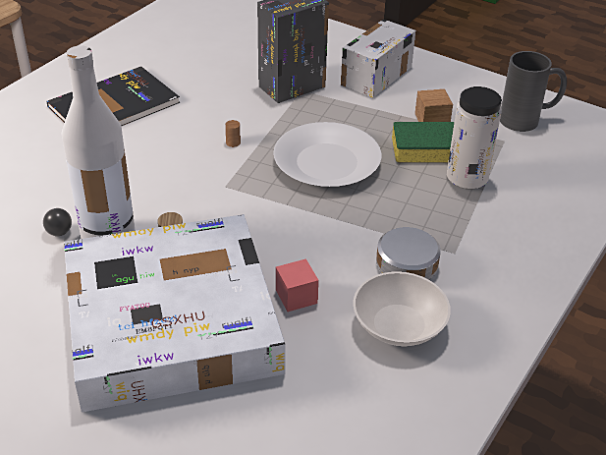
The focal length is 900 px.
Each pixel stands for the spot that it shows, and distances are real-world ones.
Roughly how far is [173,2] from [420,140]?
2.236 feet

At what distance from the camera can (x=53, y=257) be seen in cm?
123.7

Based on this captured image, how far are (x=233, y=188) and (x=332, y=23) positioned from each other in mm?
547

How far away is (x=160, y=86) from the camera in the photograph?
154.6cm

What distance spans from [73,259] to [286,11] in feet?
1.823

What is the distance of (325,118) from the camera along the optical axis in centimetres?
150.4

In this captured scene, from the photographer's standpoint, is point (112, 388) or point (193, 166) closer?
point (112, 388)

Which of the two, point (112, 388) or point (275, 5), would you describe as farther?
point (275, 5)

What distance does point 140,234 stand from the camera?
1.193m

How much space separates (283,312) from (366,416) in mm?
191

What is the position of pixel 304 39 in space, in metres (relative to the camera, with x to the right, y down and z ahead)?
(0.003, -0.312, 1.486)

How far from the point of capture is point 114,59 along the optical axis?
1.637 m

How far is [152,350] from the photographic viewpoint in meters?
1.042

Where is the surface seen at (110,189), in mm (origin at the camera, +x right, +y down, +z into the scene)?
(-252, -50, 1169)

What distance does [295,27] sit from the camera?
1.458 meters

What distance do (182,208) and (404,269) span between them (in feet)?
1.142

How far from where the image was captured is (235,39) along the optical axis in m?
1.698

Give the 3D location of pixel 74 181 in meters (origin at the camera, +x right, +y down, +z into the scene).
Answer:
(-0.298, -0.060, 1.166)

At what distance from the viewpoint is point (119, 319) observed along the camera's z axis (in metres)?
1.077

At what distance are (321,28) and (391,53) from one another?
134mm
